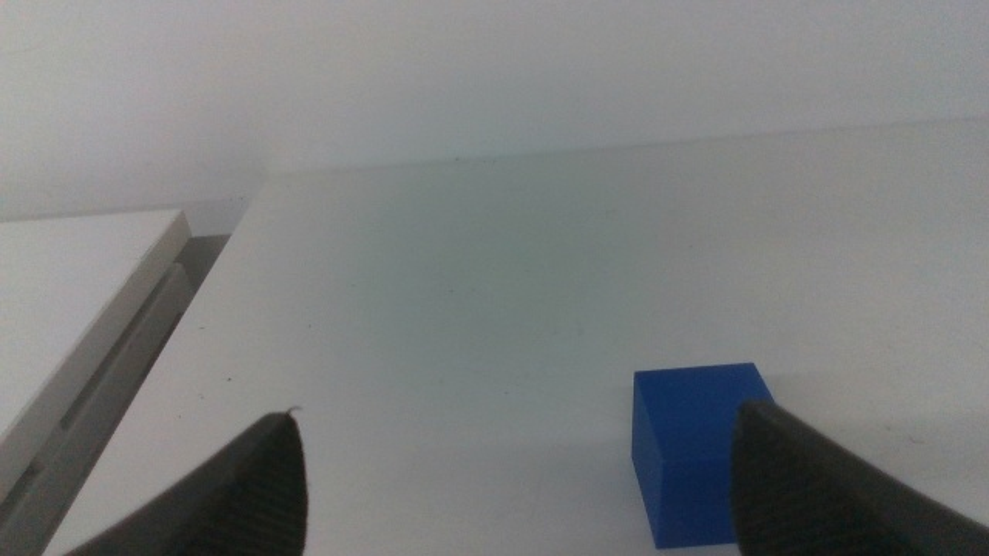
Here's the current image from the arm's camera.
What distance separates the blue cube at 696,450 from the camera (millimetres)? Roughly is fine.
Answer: Roughly 257 mm
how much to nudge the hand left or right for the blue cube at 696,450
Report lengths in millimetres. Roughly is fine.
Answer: Right 69 mm
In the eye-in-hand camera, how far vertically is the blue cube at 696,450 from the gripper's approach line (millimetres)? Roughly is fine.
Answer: Down 83 mm
